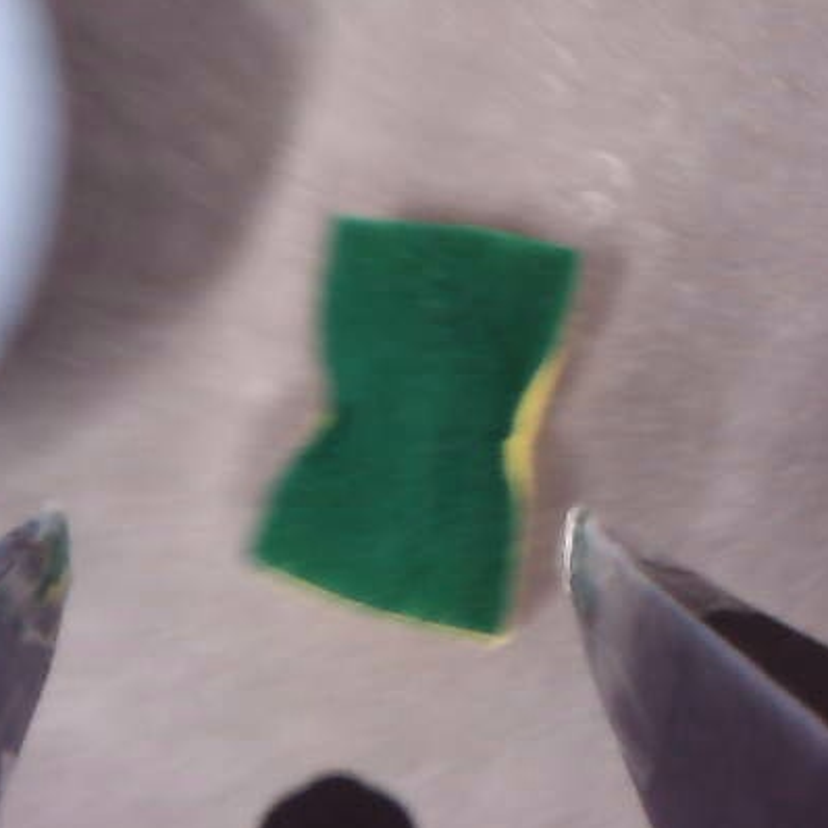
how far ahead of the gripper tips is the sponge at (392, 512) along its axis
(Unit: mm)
99

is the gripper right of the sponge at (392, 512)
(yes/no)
no

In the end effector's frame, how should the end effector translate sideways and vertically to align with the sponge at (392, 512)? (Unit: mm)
right by 17, down by 49

